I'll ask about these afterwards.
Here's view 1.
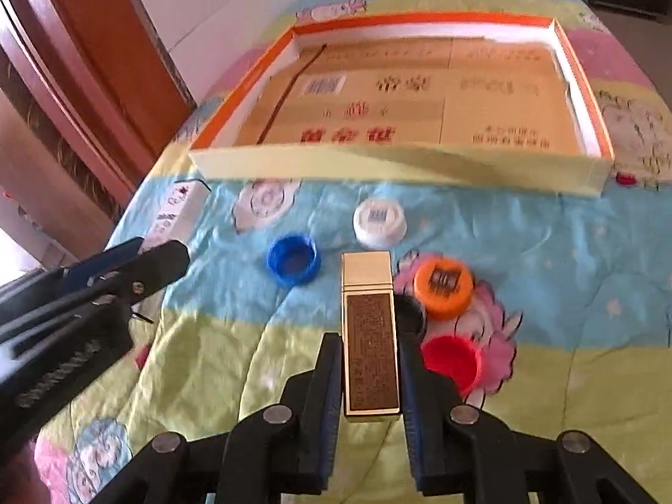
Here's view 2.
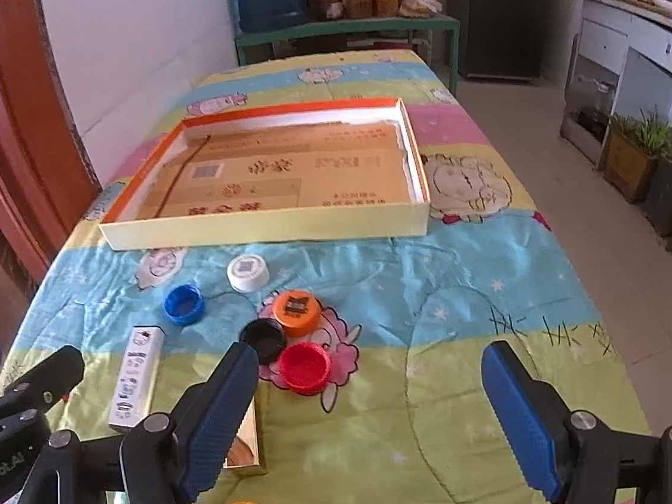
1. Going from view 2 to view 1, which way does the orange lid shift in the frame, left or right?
right
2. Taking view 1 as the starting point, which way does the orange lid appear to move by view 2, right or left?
left
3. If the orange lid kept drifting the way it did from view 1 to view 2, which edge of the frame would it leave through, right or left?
left
